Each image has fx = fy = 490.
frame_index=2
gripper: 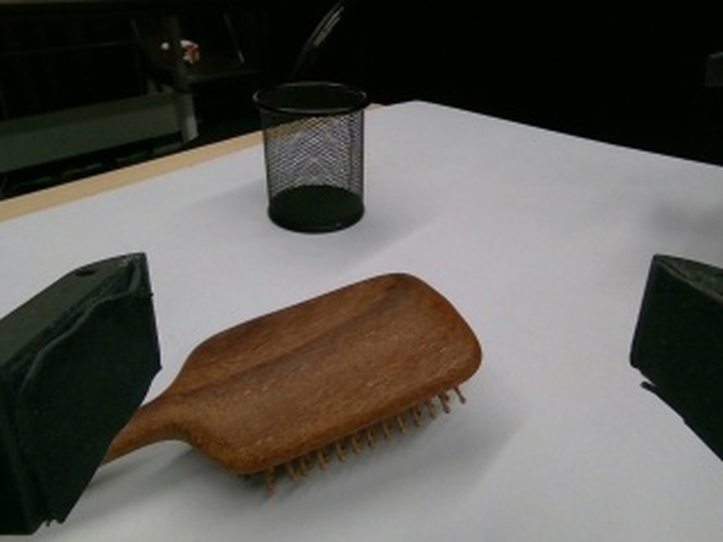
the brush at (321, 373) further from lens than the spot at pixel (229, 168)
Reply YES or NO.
NO.

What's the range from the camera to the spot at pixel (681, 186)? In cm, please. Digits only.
49.3

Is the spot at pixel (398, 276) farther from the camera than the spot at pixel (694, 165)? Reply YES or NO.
NO.

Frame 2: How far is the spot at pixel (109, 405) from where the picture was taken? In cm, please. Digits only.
7.8

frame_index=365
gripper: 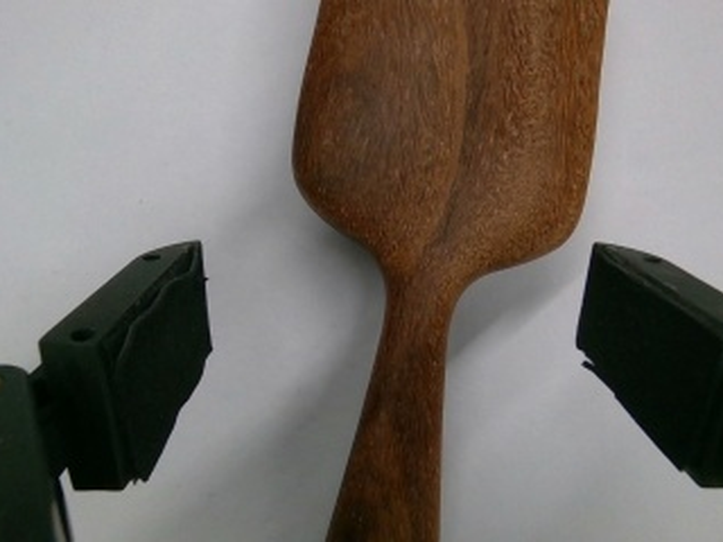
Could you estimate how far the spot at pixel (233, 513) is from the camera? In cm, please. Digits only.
13.5

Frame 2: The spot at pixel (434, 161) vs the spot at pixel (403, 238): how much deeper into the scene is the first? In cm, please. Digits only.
14.6

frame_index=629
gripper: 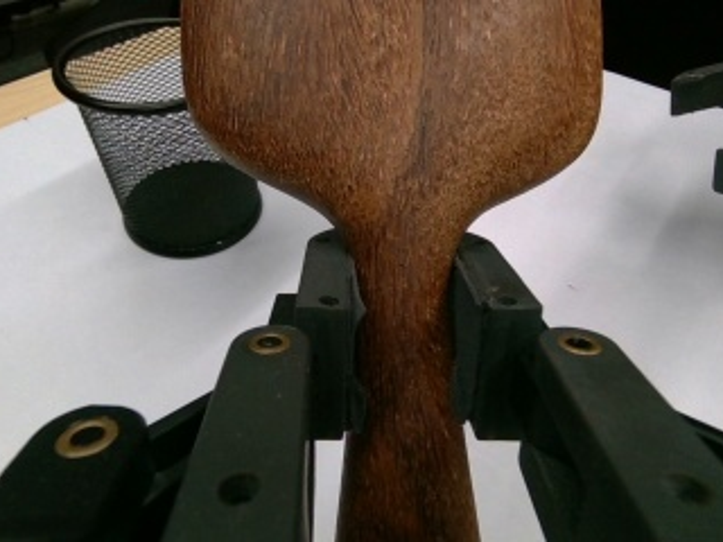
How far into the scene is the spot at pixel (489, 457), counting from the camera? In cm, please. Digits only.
21.5

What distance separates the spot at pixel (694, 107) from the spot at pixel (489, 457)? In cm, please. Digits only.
24.4

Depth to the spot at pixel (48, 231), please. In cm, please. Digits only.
28.7

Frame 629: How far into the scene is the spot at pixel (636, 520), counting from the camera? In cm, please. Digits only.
4.5

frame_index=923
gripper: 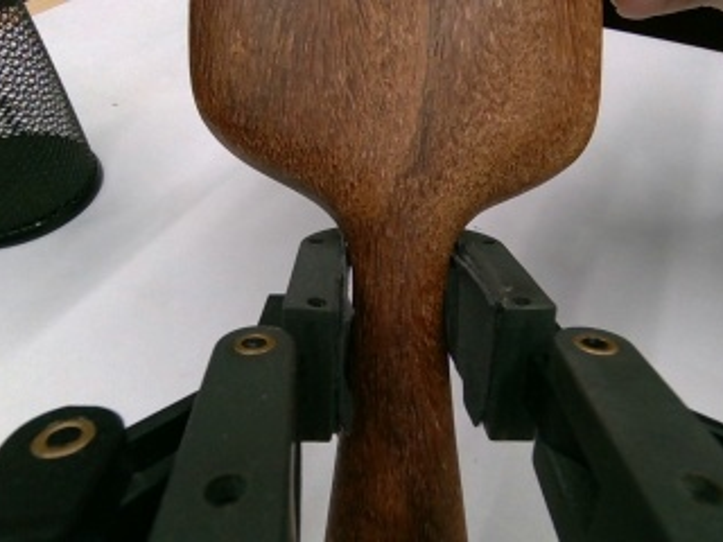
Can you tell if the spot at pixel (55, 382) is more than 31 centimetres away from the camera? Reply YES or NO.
NO.

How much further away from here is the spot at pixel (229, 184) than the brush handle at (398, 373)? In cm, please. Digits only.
17.0

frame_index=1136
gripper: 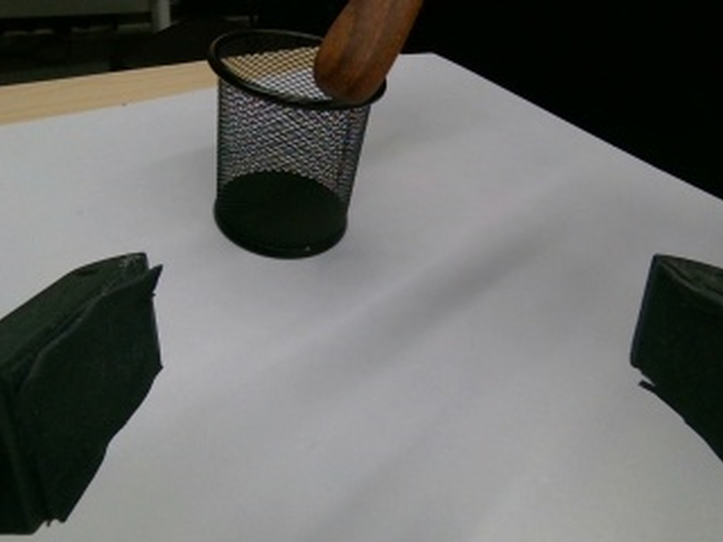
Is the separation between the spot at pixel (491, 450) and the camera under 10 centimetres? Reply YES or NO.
NO.

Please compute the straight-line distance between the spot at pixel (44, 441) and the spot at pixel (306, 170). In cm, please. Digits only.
20.2

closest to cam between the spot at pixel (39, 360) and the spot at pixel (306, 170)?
spot at pixel (39, 360)

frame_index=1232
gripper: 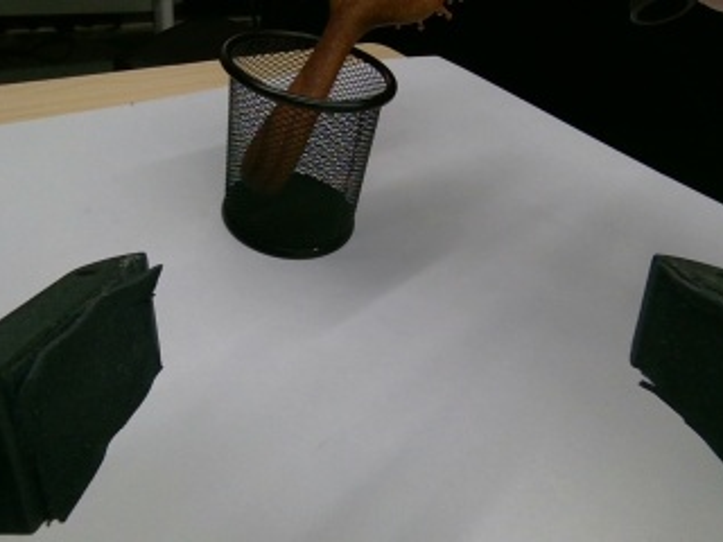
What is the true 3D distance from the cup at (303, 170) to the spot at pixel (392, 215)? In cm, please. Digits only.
10.3

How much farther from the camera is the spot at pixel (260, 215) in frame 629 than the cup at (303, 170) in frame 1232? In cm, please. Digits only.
5.7

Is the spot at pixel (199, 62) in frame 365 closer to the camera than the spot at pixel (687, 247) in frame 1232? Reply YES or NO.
YES.

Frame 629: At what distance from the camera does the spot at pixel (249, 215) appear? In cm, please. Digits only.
29.2

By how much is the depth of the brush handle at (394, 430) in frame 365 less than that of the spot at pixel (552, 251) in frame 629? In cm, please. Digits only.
18.2

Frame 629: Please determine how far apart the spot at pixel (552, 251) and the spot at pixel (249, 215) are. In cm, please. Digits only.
18.5

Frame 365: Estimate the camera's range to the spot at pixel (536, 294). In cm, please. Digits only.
15.8

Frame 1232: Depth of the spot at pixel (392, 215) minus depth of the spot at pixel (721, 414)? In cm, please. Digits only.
26.2

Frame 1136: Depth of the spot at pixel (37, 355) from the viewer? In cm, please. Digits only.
6.2

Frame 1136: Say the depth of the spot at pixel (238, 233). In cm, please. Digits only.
28.3

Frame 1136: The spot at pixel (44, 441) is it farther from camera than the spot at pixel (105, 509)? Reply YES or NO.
NO.

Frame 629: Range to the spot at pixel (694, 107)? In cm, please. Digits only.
29.2

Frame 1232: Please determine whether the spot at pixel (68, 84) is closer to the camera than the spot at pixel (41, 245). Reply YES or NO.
NO.

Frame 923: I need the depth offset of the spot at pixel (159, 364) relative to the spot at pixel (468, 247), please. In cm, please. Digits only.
8.9

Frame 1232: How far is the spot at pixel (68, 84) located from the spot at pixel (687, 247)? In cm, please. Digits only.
53.1

